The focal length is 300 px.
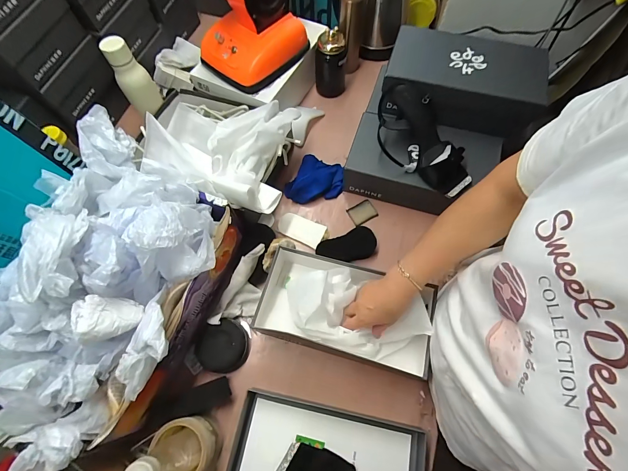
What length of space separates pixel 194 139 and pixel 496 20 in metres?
0.958

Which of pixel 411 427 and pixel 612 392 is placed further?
pixel 411 427

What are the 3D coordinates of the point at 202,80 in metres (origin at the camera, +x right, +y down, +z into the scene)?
(-0.262, -0.362, 0.707)

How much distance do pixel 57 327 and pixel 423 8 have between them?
1.161 meters

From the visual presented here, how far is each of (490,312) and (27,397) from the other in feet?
1.817

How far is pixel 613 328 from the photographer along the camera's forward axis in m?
0.193

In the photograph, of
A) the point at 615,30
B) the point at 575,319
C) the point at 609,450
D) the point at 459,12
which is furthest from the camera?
the point at 459,12

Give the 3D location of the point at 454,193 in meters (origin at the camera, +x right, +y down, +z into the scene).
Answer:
(0.266, -0.079, 0.573)

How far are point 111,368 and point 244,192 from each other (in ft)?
1.045

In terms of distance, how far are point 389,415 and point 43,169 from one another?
708mm

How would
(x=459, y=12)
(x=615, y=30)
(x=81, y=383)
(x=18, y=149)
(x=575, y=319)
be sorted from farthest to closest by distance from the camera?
(x=459, y=12) > (x=615, y=30) > (x=18, y=149) > (x=81, y=383) > (x=575, y=319)

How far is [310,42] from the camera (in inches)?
28.74

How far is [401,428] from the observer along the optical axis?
0.515 m

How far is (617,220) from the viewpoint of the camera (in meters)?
0.201

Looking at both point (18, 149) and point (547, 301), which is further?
point (18, 149)

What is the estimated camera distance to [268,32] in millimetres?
661

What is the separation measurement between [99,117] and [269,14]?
403 mm

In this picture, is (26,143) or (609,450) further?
(26,143)

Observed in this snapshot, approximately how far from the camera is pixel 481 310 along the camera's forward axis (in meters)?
0.334

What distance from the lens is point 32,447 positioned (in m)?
0.372

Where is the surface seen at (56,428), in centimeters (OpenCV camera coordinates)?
(-32.8, 24.5, 38.4)

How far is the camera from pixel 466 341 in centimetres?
35.8

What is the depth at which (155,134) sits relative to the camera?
54.3cm
